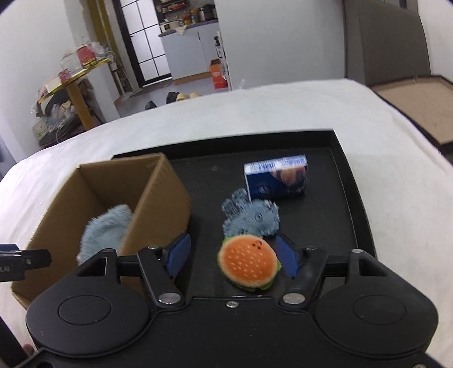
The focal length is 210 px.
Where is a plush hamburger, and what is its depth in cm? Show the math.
Location: (247, 263)
Endpoints: (231, 281), (265, 240)
Size in the image = sqrt((265 - 231)**2 + (281 - 240)**2) = 53 px
Real size ~ 4.5 cm
Depth = focal length * real size / size in the image = 210 * 4.5 / 53 = 17.8 cm
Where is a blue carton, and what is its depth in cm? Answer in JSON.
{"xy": [276, 179], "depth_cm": 21.5}
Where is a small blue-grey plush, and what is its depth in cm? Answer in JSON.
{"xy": [251, 218], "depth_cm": 20.6}
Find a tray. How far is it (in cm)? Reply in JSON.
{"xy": [351, 198], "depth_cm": 20.3}
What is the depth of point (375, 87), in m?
0.445
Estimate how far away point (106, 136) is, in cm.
52.6
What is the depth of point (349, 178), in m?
0.211
